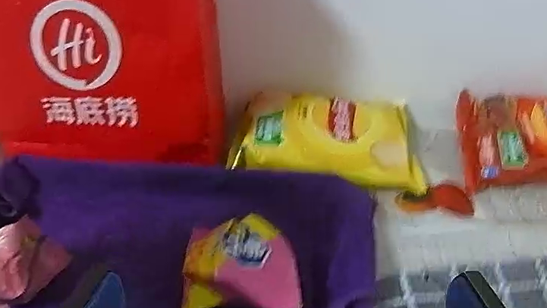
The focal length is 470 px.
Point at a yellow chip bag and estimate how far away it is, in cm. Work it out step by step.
Position in the image: (330, 138)
Edges: (238, 123), (416, 152)
Size in the image = √((416 − 238)² + (152 − 123)²) = 180 px
Physical size ≈ 18.1 cm
Depth = focal length × physical size ÷ size in the image = 470 × 18.1 ÷ 180 = 47.3 cm
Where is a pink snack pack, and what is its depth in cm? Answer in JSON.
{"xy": [11, 267], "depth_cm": 29.4}
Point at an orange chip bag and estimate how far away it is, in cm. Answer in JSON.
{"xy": [535, 142], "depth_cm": 46.0}
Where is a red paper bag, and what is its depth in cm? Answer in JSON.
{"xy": [95, 28], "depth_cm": 34.5}
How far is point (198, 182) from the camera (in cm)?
42.0
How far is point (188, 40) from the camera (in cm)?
35.0
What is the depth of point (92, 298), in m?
0.090
